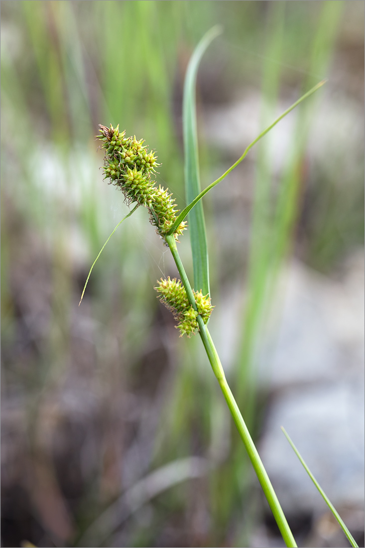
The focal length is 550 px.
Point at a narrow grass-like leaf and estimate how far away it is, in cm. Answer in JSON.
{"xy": [193, 165], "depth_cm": 13.2}
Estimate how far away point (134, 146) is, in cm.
10.1
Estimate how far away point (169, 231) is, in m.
0.104
